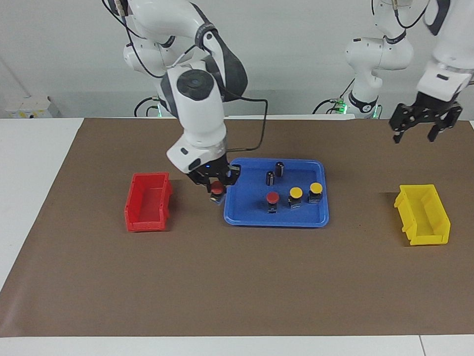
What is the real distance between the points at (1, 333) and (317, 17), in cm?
171.2
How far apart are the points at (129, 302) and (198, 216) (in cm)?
30.3
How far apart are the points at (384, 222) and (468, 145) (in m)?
0.533
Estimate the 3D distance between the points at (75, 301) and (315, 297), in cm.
65.4
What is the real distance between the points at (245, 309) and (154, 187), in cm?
50.1
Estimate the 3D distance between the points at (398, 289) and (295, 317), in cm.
30.5
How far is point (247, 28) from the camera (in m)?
1.573
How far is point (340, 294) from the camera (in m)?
0.845
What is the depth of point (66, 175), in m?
1.059
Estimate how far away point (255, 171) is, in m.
1.084
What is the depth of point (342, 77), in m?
1.847
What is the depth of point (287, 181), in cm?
106.7
